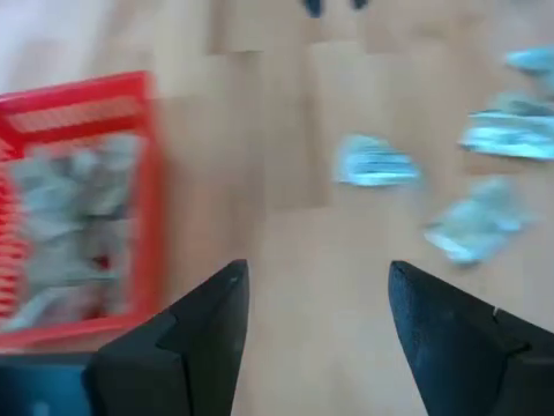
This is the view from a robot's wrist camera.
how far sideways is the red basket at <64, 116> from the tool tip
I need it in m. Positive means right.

-0.15

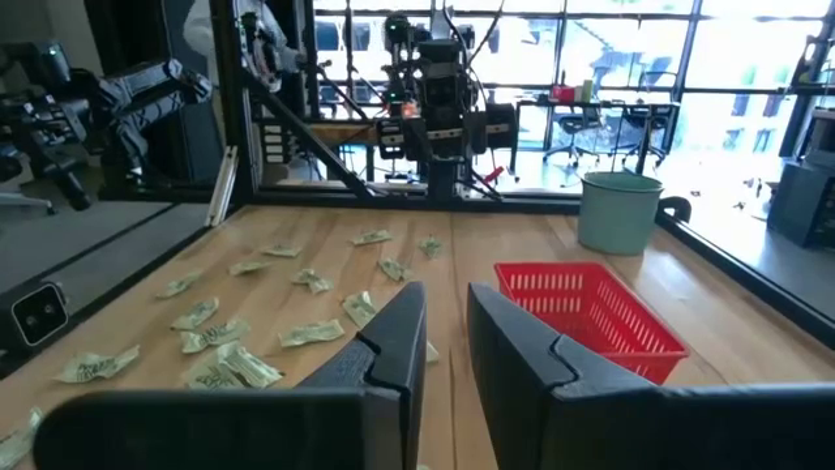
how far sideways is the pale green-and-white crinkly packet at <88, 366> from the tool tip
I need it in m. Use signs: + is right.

-0.28

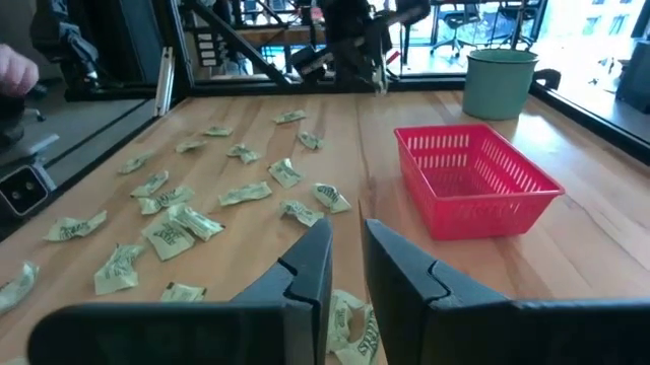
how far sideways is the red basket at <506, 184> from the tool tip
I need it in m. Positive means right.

0.18

